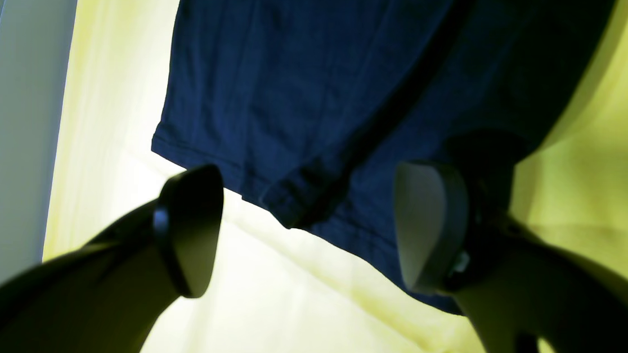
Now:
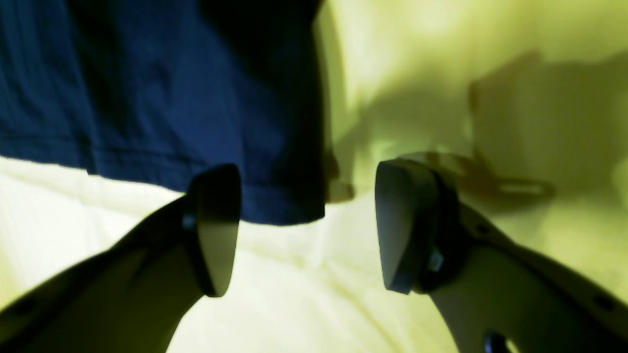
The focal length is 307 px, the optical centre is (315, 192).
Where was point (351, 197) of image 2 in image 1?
hidden
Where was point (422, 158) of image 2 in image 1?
hidden
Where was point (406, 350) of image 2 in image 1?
out of view
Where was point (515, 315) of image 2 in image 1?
on the gripper
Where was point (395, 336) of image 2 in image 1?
out of view
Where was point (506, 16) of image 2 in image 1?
out of view
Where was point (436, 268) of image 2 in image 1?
on the gripper
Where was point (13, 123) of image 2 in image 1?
[188, 136]
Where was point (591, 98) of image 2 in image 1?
out of view
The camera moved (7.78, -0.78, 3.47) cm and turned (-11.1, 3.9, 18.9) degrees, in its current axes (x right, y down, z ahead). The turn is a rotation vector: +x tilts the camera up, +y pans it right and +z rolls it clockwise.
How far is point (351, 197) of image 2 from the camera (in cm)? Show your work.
In image 1: hidden, so can't triangulate
Depth: about 13.4 cm
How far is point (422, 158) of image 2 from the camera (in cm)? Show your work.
In image 1: hidden, so can't triangulate
Depth: about 11.4 cm
